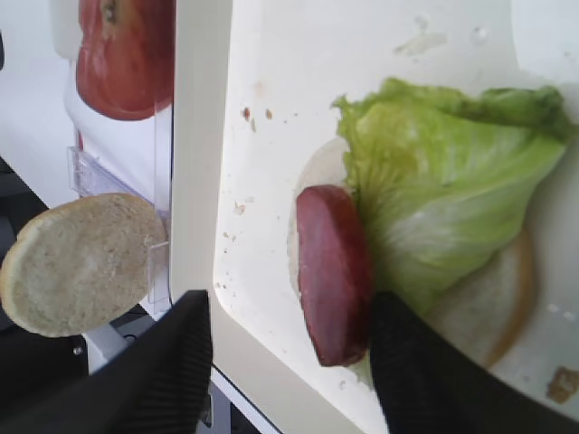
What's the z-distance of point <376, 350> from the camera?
0.111 m.
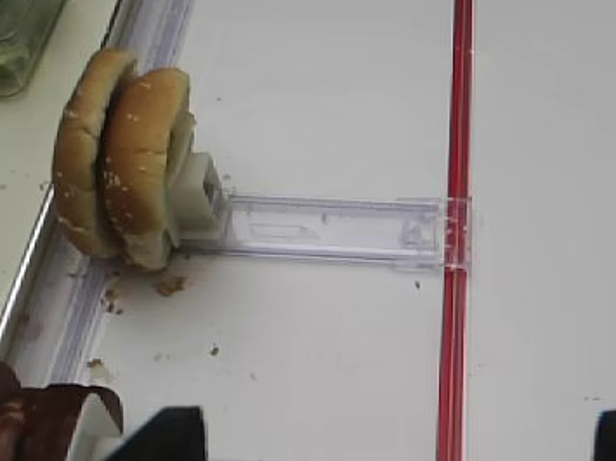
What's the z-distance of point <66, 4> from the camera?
0.507 m.
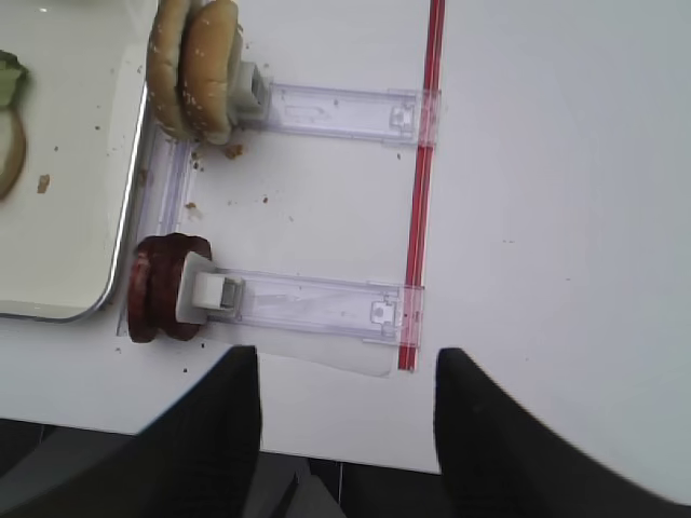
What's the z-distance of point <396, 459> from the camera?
0.319 m.
